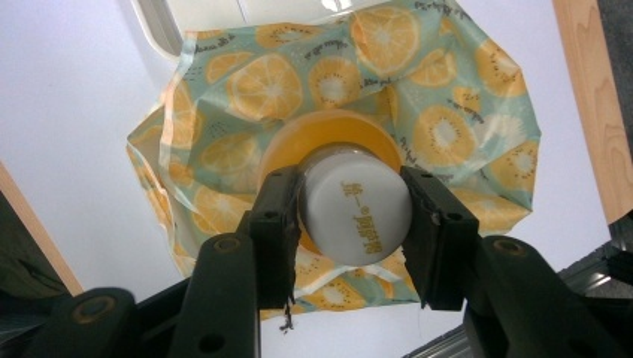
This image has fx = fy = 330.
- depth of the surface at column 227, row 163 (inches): 10.6
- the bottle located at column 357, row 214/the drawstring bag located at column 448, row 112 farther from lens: drawstring bag
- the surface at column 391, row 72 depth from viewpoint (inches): 9.1
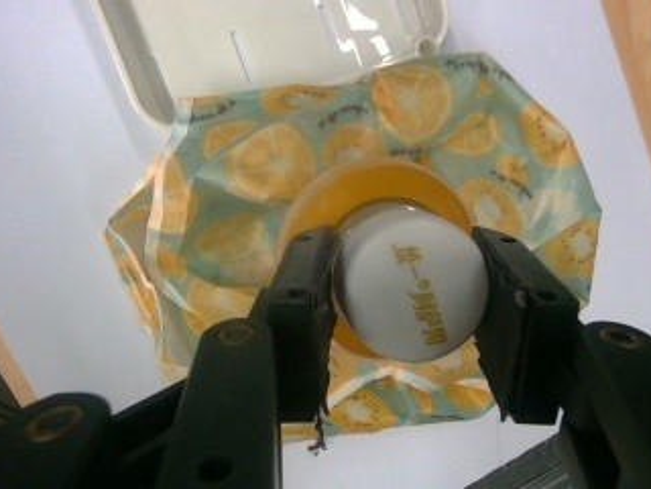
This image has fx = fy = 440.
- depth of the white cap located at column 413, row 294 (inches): 3.5
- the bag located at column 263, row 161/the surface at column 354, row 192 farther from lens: bag located at column 263, row 161
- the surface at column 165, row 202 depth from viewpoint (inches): 10.0
